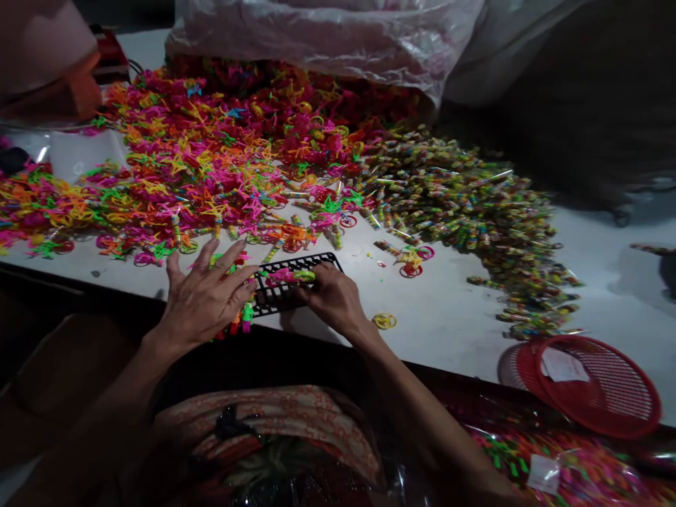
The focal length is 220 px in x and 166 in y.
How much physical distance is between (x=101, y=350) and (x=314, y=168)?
0.67m

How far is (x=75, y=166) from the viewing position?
0.31 meters

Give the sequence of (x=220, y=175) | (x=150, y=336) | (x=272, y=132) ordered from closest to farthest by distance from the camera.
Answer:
1. (x=150, y=336)
2. (x=220, y=175)
3. (x=272, y=132)

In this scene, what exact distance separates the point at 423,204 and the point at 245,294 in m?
0.40

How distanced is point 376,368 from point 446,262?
0.29 metres

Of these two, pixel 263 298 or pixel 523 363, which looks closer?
pixel 263 298

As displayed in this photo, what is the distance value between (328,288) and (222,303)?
4.87 inches

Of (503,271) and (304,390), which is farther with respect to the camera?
(503,271)

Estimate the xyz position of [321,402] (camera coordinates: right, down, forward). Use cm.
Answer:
(-2.5, 28.5, 32.9)

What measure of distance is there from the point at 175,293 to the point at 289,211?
28.6cm

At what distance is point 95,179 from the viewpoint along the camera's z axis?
31.4cm

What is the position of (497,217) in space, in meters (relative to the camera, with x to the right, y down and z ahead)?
(0.260, -0.082, 0.488)

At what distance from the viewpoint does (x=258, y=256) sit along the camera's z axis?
36.6 centimetres

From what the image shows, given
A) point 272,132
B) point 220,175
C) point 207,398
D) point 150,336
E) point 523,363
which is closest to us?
point 150,336

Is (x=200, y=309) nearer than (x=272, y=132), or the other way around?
(x=200, y=309)

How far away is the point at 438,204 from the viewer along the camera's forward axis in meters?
0.48

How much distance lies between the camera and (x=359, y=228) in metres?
0.45

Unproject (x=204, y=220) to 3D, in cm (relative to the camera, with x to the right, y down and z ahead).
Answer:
(-24.2, -8.1, 36.1)

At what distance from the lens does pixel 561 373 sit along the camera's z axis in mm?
423

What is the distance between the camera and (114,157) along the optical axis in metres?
0.36

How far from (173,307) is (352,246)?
31.2cm

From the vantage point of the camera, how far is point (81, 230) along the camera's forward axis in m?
0.29

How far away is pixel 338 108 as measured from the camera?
0.50m
